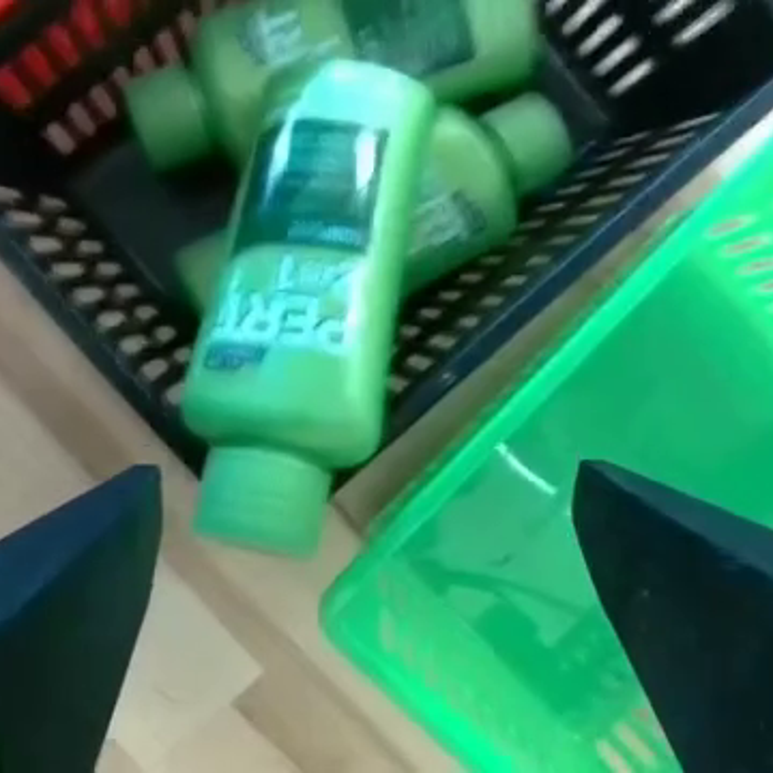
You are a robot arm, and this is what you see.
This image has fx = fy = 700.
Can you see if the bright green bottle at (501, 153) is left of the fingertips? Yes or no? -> no
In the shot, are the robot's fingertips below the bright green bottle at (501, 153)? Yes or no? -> yes
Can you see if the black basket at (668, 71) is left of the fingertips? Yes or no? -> no
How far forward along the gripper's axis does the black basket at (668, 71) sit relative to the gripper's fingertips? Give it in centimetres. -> 8.7 cm
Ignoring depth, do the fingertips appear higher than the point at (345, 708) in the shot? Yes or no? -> yes
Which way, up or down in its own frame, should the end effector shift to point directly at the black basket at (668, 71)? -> up
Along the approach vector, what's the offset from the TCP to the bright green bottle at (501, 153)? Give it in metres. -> 0.078 m
